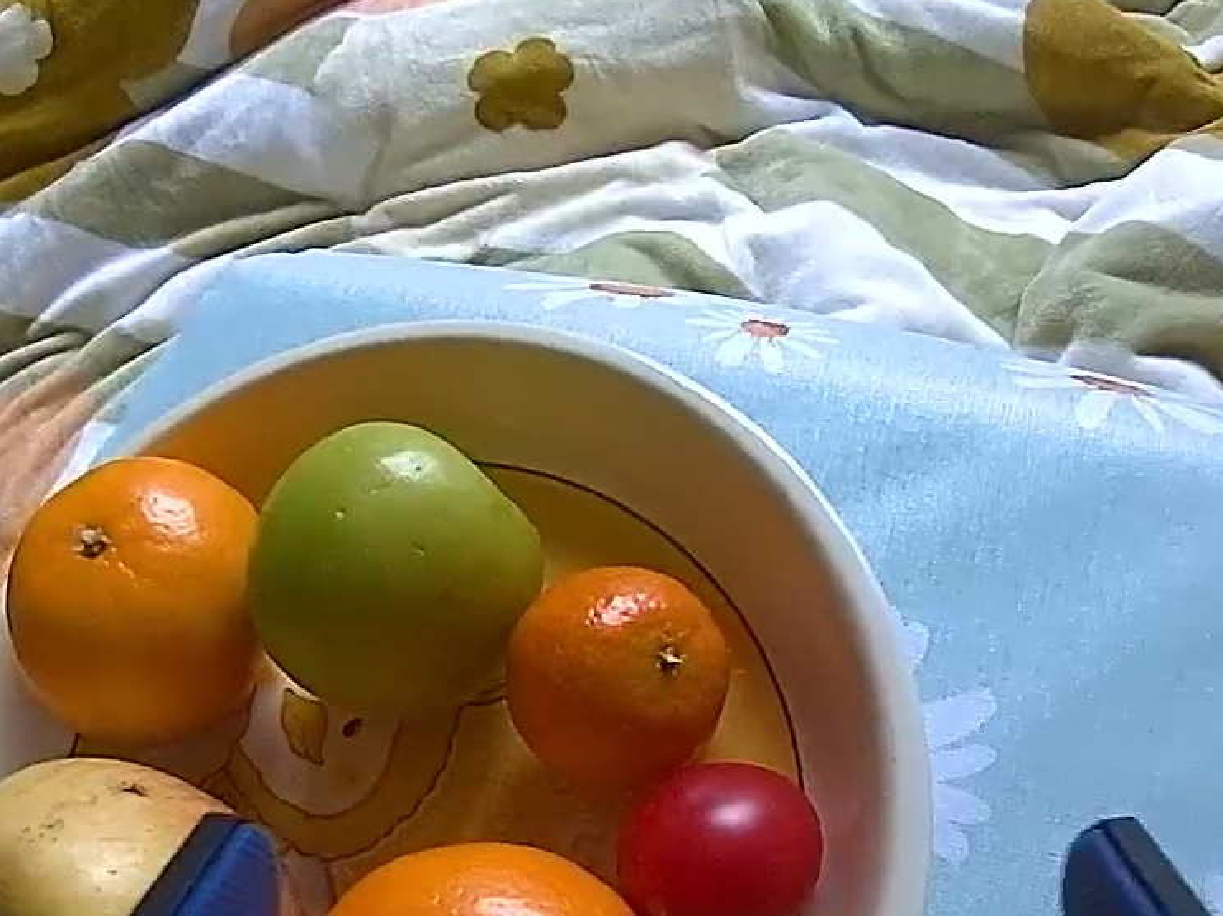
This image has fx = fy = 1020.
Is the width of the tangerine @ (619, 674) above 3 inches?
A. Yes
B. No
B.
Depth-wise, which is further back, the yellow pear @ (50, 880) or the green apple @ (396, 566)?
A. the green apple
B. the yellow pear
A.
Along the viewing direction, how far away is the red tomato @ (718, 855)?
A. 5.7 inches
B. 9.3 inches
A.
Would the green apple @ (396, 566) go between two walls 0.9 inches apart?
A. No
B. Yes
A.
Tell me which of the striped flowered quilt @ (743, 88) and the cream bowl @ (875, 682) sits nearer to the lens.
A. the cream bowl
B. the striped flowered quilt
A.
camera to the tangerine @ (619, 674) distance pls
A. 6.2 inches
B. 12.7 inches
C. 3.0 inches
A.
